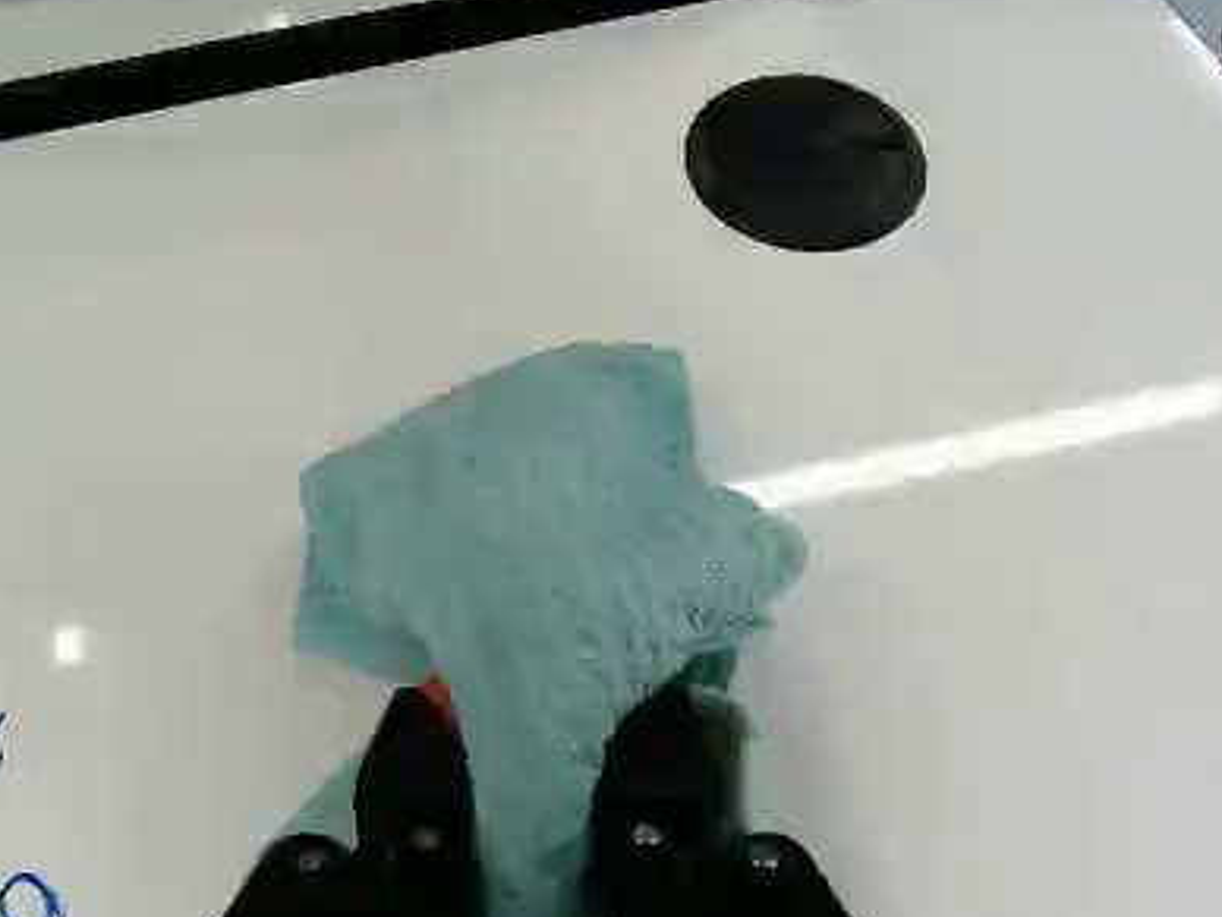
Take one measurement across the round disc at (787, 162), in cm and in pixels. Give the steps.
True size ≈ 9.2 cm
Edge pixels: (685, 162), (927, 162)
Size in pixels = 927 - 685 = 242 px
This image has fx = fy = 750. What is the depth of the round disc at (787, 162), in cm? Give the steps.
Distance = focal length · true size / size in pixels = 750 · 9.2 / 242 = 28.5 cm
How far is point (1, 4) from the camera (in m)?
0.324
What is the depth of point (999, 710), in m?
0.211
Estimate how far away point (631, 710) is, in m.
0.138
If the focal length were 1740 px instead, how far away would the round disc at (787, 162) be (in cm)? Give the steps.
Distance = focal length · true size / size in pixels = 1740 · 9.2 / 242 = 66.1 cm
